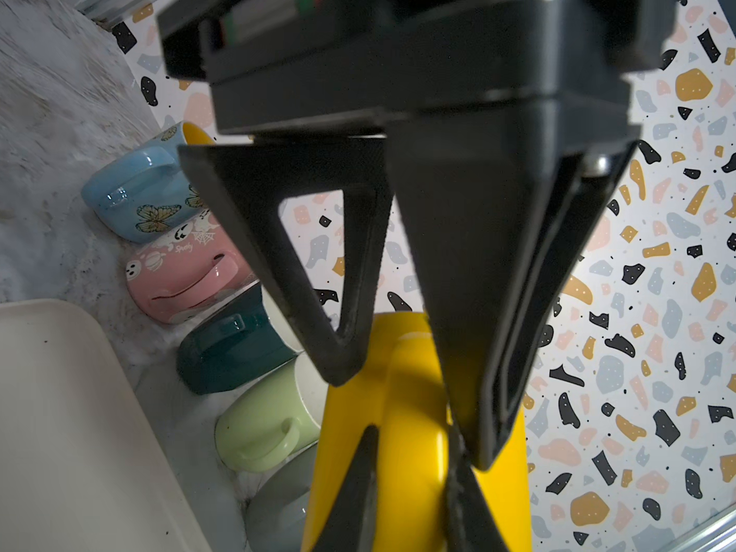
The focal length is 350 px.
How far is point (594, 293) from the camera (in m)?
0.614
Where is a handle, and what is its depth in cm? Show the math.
Location: (269, 461)
Endpoints: (244, 469), (299, 432)
Size in the image = sqrt((299 - 244)^2 + (469 - 432)^2) = 66 px
True size ≈ 6.3 cm
Distance = focal length * true size / size in the image = 350 * 6.3 / 66 = 33.4 cm
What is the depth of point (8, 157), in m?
0.298
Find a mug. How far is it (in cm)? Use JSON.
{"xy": [269, 426], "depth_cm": 33.8}
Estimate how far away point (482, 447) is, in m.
0.078
